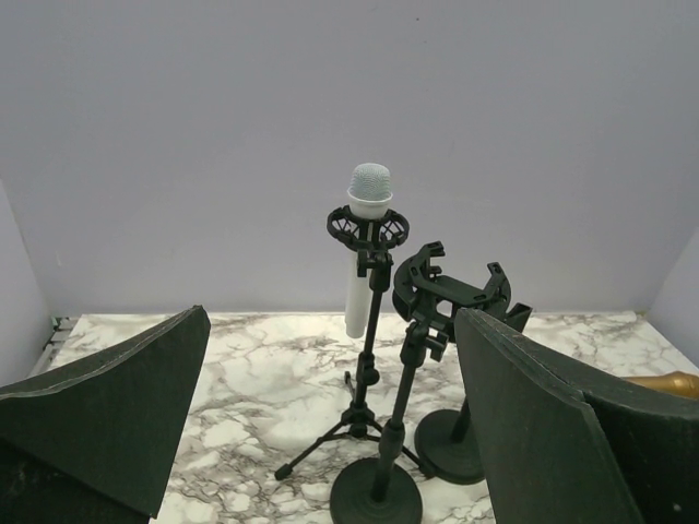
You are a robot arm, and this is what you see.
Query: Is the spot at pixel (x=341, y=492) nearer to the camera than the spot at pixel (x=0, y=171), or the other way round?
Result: the spot at pixel (x=341, y=492)
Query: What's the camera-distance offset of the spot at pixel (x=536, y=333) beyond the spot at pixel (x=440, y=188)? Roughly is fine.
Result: 0.11 m
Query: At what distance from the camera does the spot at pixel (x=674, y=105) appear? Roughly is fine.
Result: 0.68 m
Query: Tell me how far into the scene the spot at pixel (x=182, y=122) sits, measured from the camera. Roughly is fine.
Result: 0.60 m
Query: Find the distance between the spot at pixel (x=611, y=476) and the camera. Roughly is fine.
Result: 0.06 m
